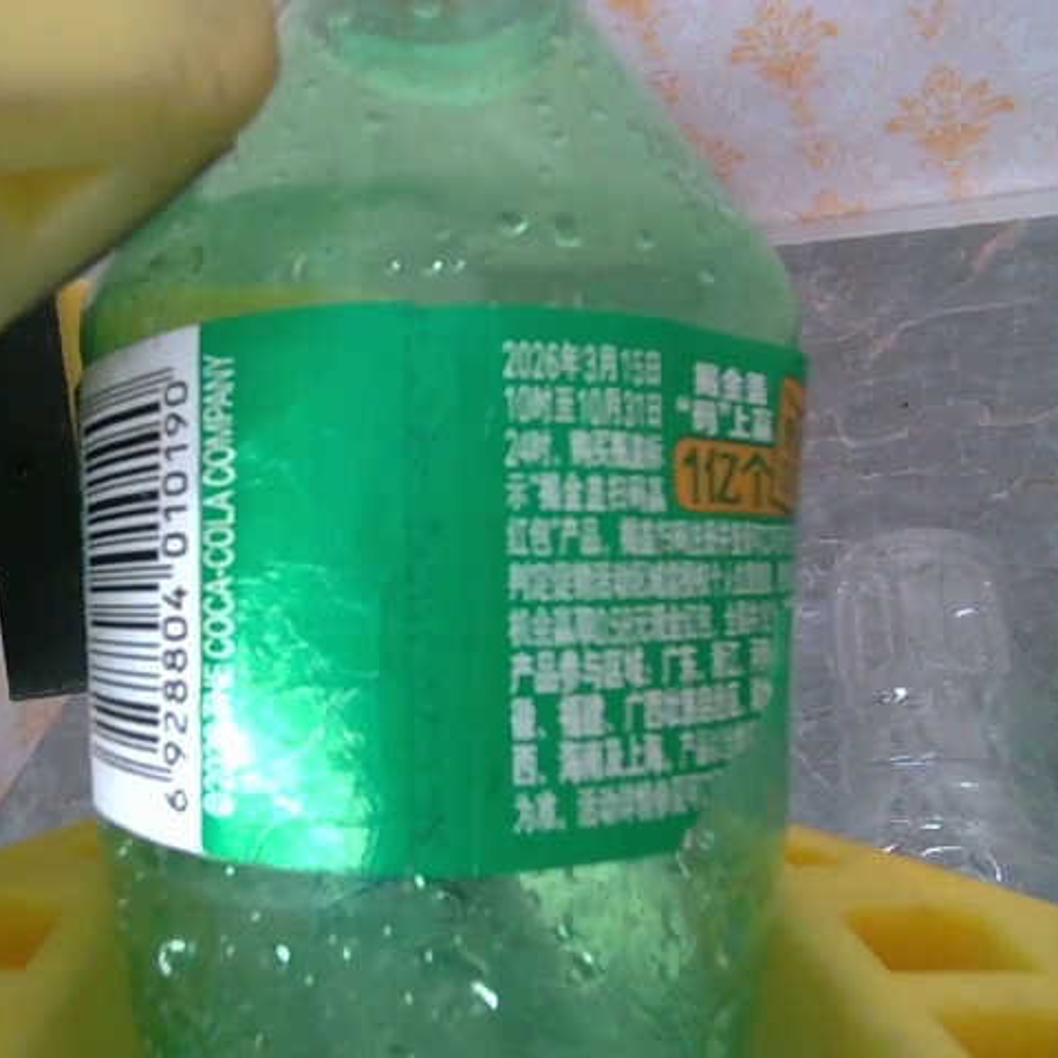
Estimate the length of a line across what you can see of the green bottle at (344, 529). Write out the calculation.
Actual span: about 5.3 cm
Opposite edges: (87, 529), (792, 529)
Apparent span = 792 - 87 = 705 px
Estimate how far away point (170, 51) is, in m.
0.039
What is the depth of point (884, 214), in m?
0.492
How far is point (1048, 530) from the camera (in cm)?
33.8
